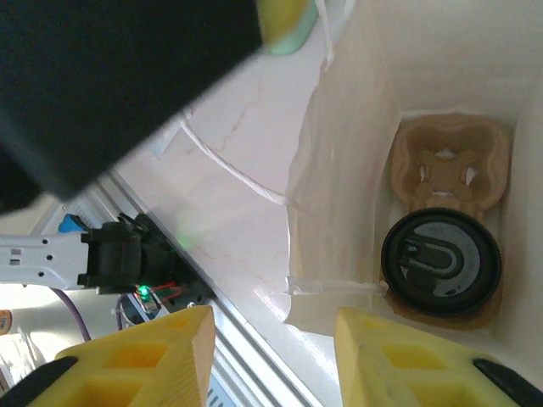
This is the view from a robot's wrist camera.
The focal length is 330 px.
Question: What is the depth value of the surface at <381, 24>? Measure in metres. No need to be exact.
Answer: About 0.23 m

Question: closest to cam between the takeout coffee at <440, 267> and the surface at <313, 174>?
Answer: The surface at <313, 174>

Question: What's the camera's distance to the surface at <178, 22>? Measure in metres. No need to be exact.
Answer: About 0.03 m

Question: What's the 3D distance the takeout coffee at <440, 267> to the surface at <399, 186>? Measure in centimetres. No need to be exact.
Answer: About 12 cm

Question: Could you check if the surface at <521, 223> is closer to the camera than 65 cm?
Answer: Yep

